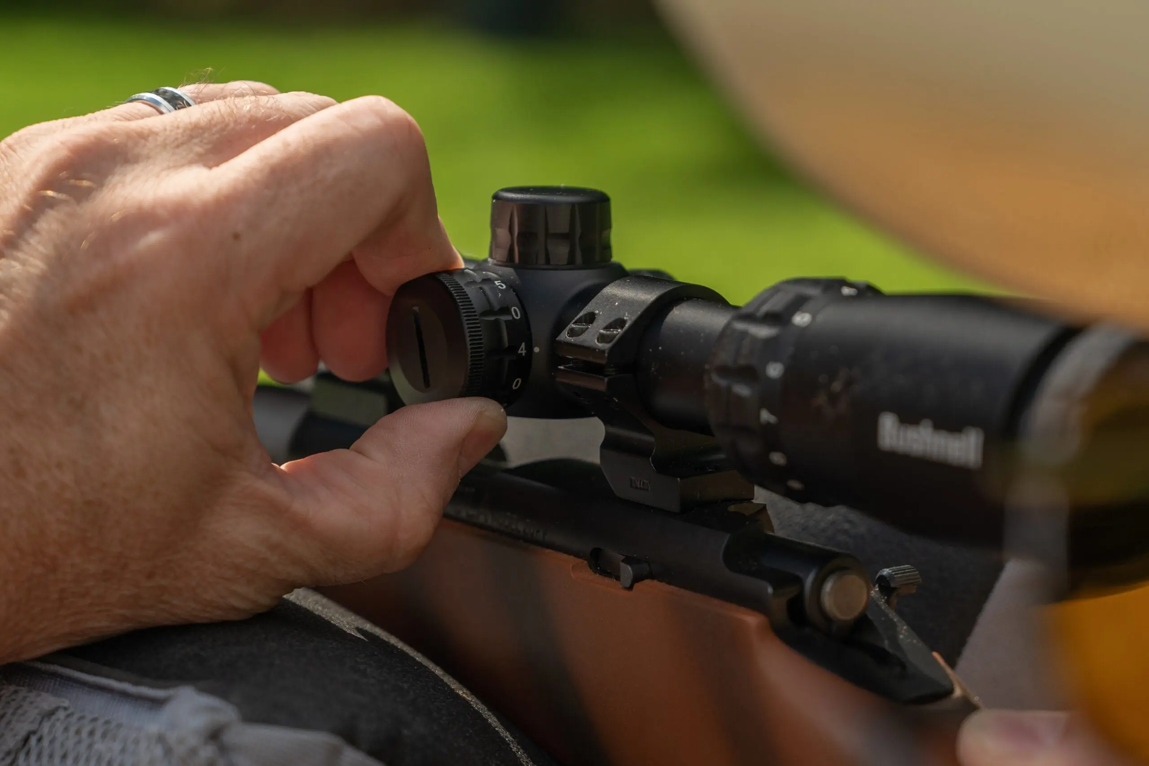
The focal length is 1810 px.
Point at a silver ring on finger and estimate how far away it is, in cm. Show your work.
Position in the image: (164, 99)
Edges: (125, 100), (194, 101)
Size in pixels = sqrt((194 - 125)**2 + (101 - 100)**2) = 69 px
Actual size ~ 1.5 cm
Depth = focal length * actual size / size in pixels = 1810 * 1.5 / 69 = 39.3 cm
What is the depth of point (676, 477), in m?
0.375
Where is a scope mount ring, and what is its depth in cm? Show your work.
Position in the image: (624, 411)
Edges: (599, 292), (684, 510)
Size in pixels = sqrt((684 - 599)**2 + (510 - 292)**2) = 234 px
Actual size ~ 4.9 cm
Depth = focal length * actual size / size in pixels = 1810 * 4.9 / 234 = 37.9 cm
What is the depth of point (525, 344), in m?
0.386
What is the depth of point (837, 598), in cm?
35.7
